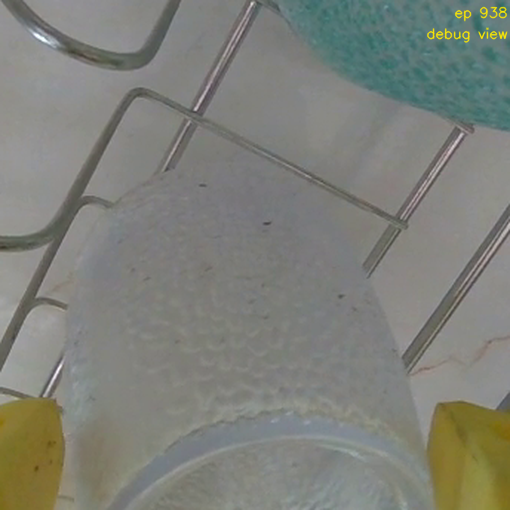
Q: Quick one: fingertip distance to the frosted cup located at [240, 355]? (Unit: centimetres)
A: 1.8 cm
